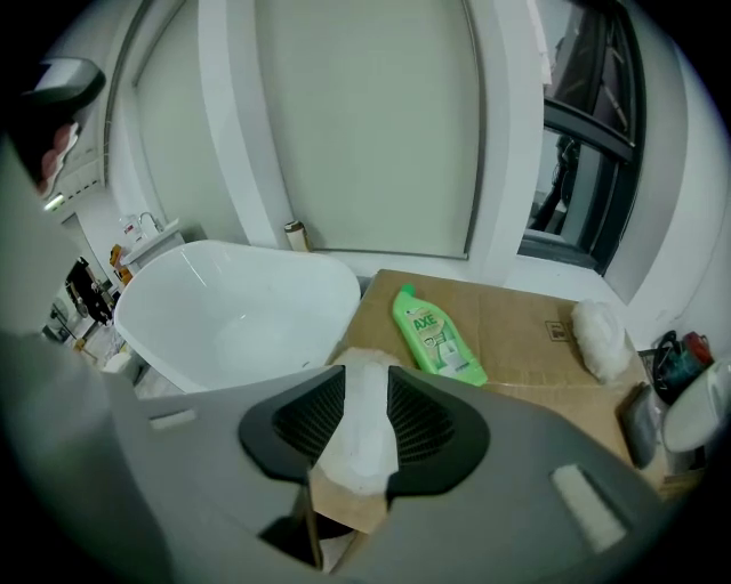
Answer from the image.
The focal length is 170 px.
**Question:** Camera-wise, pixel [420, 163] or pixel [436, 334], which is closer? Return JSON.
**Answer:** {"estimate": "pixel [436, 334]"}

**Question:** Looking at this photo, would you say pixel [504, 154] is nearer to the camera than pixel [371, 149]? Return JSON.
**Answer:** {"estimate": true}

**Question:** I want to know how far pixel [316, 175] is from the camera. I need it in cm. Return JSON.
**Answer:** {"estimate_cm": 62}

**Question:** Camera-to-pixel [488, 332] range, in cm? Return JSON.
**Answer:** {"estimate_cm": 28}

**Question:** Quick one: depth of pixel [406, 154], in cm? Return JSON.
**Answer:** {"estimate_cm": 49}

